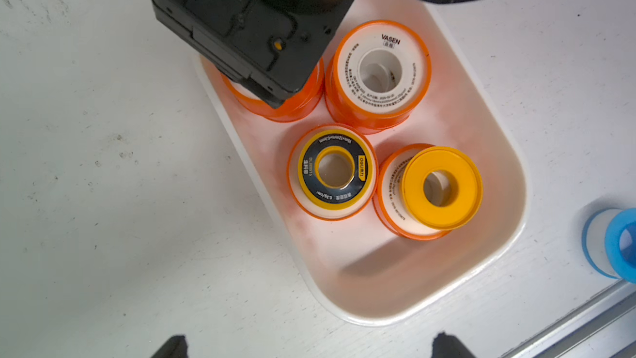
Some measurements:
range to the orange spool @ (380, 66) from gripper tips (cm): 20.1
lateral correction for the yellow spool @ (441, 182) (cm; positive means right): +9.0
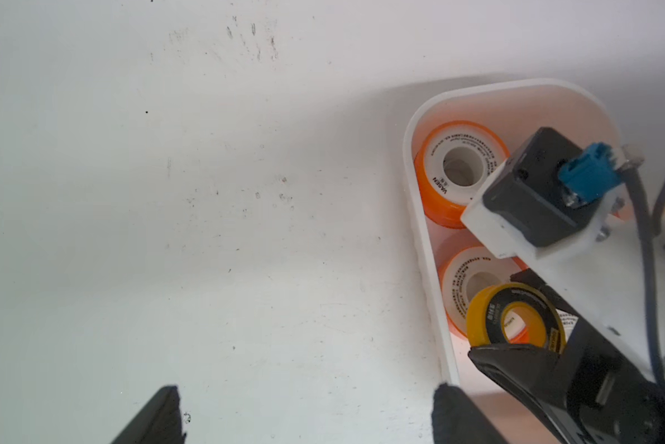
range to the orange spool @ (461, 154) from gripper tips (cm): 24.4
